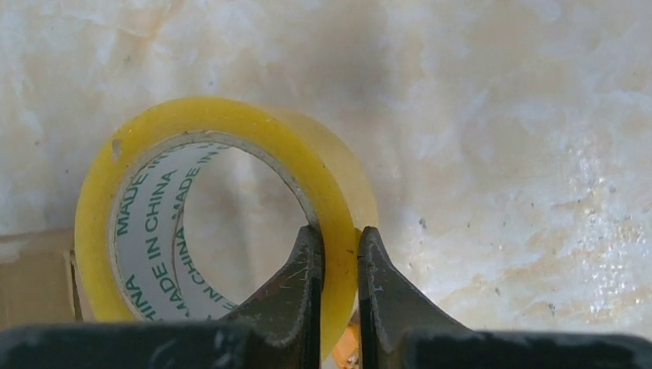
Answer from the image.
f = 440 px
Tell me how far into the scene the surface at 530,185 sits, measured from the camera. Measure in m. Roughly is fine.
0.23 m

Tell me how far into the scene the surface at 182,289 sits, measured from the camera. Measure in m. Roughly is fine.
0.19 m

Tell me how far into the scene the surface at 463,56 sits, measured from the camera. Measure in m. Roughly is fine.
0.23 m

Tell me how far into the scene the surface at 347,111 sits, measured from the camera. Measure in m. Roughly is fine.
0.26 m

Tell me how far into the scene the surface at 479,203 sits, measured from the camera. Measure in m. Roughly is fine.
0.24 m

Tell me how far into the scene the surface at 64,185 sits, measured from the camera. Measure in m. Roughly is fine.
0.33 m

